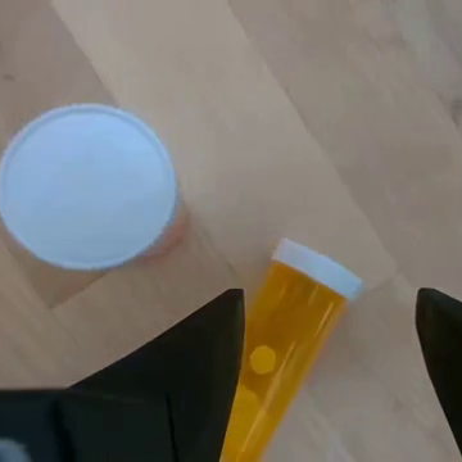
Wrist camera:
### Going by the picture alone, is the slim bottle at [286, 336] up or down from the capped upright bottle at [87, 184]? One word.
Down

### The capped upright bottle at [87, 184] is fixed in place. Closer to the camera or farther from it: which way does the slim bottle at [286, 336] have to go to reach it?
Closer

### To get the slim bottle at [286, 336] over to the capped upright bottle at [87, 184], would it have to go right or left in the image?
Left

